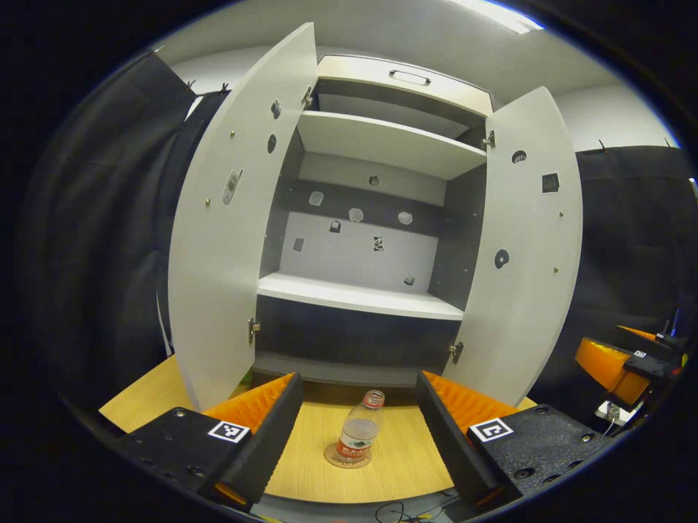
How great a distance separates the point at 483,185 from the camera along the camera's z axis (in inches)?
19.05

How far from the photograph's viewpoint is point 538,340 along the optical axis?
0.236m

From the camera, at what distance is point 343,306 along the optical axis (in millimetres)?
457

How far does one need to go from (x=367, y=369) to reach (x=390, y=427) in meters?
0.176

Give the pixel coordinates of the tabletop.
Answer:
(406, 465)

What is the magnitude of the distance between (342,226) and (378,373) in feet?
1.584

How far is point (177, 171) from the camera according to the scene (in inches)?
30.11

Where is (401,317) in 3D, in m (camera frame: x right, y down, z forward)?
(0.158, 0.194, 0.671)

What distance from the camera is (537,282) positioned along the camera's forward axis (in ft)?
0.889

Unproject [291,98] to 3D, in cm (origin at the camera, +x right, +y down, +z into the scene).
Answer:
(-11.6, -35.3, 33.0)

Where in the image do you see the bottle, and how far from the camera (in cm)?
[358, 434], 25.7 cm

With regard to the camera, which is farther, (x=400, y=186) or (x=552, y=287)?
(x=400, y=186)

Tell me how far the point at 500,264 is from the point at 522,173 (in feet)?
0.694

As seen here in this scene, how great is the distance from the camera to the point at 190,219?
18.4 centimetres

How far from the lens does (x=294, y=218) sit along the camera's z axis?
70.1cm

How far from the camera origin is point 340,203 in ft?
2.320

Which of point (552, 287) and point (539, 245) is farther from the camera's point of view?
point (539, 245)

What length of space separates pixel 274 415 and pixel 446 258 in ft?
2.148

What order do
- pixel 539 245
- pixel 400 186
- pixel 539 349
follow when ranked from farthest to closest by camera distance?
pixel 400 186, pixel 539 245, pixel 539 349
